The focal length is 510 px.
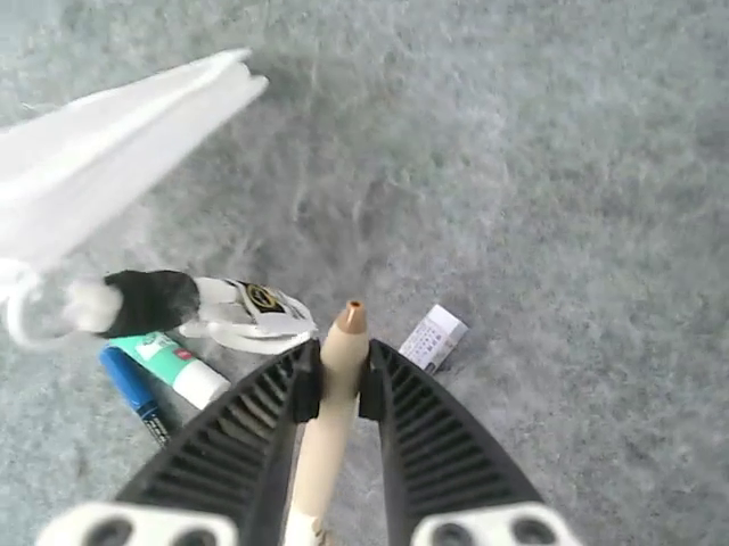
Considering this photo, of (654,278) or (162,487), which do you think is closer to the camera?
(162,487)

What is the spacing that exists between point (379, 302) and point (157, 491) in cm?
18.9

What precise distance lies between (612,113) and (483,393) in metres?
0.146

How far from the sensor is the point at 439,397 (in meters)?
0.110

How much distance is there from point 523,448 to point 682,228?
123 mm

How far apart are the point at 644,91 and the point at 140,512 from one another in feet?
0.847

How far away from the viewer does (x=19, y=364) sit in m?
0.322

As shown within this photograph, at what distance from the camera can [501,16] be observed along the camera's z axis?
0.852 ft

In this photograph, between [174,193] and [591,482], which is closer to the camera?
[591,482]

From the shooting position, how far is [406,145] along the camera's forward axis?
0.880 feet

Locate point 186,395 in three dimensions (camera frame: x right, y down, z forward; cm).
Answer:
(-10.0, 6.5, 27.4)

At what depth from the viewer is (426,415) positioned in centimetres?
10.5

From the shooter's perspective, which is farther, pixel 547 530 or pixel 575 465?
pixel 575 465

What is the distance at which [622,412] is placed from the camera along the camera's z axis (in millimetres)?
231

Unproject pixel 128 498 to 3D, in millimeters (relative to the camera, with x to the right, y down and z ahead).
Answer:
(-37, 34, 78)

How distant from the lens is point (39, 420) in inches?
12.38

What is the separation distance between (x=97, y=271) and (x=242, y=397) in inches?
9.83

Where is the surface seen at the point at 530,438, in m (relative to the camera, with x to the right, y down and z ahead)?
(0.072, 0.077, 0.240)

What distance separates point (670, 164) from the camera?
0.234 meters

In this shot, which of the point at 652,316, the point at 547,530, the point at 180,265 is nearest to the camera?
the point at 547,530

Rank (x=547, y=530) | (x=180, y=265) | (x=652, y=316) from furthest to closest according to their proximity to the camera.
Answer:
(x=180, y=265) → (x=652, y=316) → (x=547, y=530)

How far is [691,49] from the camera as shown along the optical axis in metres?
0.235

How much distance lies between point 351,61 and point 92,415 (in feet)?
0.830
